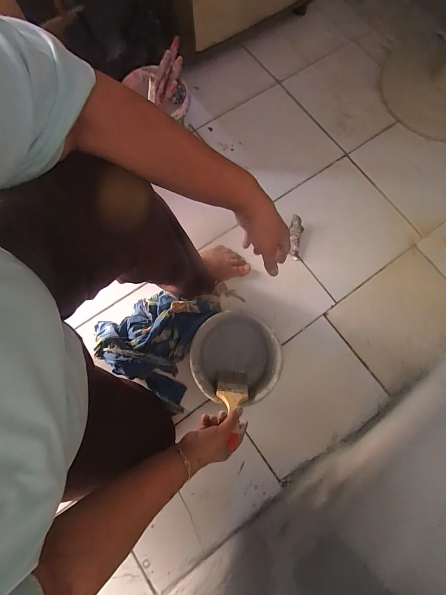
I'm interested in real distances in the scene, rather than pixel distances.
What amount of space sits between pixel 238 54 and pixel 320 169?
437mm

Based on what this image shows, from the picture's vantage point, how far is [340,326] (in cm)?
67.8

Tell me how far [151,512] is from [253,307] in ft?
1.488

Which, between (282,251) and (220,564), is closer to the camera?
(282,251)

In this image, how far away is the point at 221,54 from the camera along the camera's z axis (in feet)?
2.663

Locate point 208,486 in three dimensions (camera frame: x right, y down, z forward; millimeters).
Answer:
(-32, 408, 587)

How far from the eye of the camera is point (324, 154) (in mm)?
785

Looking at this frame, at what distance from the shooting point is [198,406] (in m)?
0.631

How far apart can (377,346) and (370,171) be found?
1.681ft

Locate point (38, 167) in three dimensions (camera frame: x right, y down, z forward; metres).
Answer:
(-0.154, -0.109, 0.226)

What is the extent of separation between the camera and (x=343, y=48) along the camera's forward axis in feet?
2.814

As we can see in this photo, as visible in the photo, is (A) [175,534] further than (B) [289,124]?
No

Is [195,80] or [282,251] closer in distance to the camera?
[282,251]

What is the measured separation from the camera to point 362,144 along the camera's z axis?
0.803 meters

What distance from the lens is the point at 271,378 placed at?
1.919ft

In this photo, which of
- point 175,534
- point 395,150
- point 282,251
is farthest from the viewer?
point 395,150

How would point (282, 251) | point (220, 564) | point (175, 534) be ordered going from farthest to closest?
point (175, 534) > point (220, 564) > point (282, 251)

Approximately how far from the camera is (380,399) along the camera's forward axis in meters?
0.635

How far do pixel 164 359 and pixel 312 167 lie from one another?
2.176 ft

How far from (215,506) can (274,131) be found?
0.980 meters

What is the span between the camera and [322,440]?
62.4 cm

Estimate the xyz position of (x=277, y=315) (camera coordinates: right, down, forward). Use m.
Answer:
(0.139, 0.045, 0.689)

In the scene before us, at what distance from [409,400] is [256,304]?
15.65 inches
